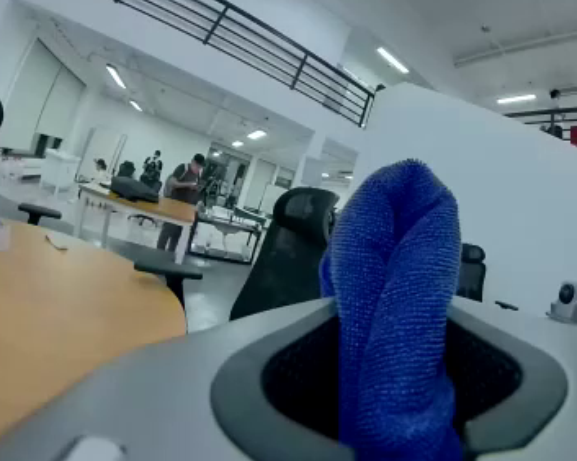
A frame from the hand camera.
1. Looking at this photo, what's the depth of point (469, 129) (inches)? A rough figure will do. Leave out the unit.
84
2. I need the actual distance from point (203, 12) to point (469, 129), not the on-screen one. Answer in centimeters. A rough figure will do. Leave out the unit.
421
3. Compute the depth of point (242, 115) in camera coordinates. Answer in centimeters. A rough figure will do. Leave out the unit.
448
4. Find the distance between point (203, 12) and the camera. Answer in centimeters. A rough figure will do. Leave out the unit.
300
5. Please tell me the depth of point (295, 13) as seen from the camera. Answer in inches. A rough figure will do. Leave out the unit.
135
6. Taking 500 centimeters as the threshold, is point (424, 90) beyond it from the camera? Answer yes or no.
No.
